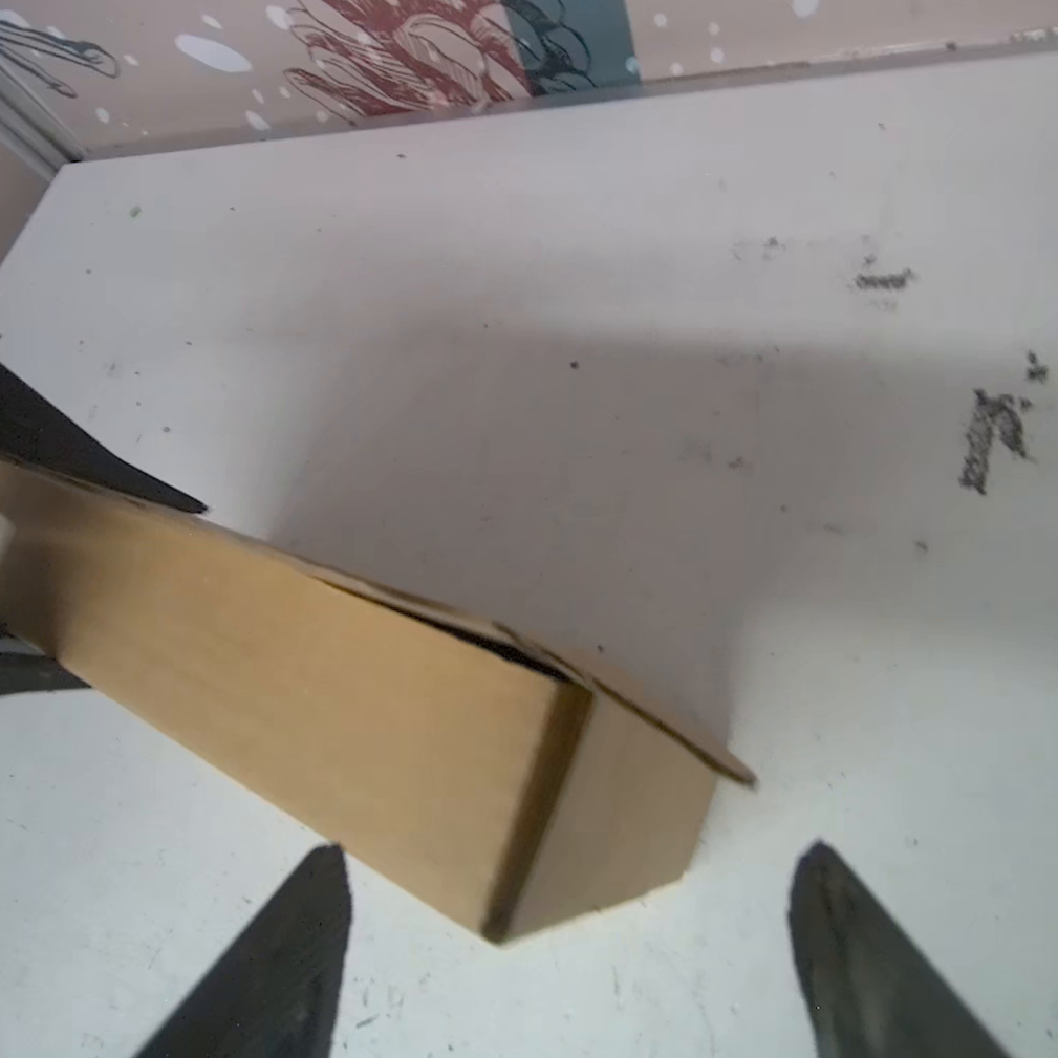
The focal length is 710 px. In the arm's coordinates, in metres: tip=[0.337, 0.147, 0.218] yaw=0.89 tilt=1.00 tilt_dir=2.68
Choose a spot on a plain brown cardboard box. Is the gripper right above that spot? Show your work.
Plain brown cardboard box: pixel (495, 773)
Where the gripper would land: (738, 884)
Offset right in the image ≈ -0.029 m
Offset up in the image ≈ 0.019 m
Image right, in the arm's axes = (cos(yaw), sin(yaw)) = (cos(0.89), sin(0.89)) = (0.629, 0.777)
Image up, in the arm's axes = (-sin(yaw), cos(yaw)) = (-0.777, 0.629)
Move = offset right × image right + offset up × image up = -0.029 × (0.629, 0.777) + 0.019 × (-0.777, 0.629) = (-0.033, -0.011) m
New position = tip + move = (0.337, 0.147) + (-0.033, -0.011) = (0.304, 0.136) m
Distance to move = √((-0.033)² + (-0.011)²) = 0.035 m
Lined up (within 0.02 m)? 0.035 ≥ 0.02, so no
